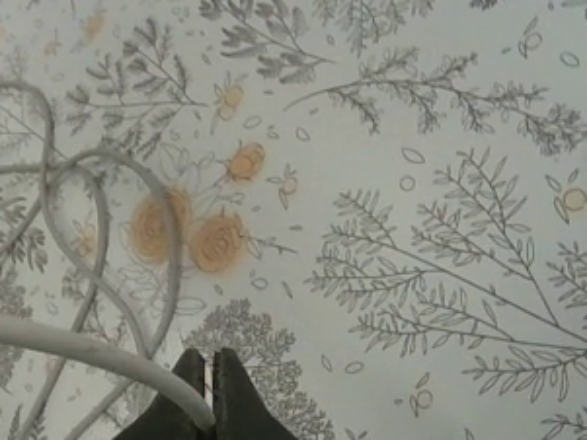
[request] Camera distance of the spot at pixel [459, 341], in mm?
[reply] 268 mm
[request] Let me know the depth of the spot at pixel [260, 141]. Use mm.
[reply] 351 mm
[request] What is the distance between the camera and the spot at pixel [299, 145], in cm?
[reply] 33.7 cm
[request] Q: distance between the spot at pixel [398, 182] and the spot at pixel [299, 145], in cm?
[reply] 5.4 cm
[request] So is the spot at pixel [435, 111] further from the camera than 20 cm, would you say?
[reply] yes
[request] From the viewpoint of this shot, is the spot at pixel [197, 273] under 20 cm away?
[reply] no
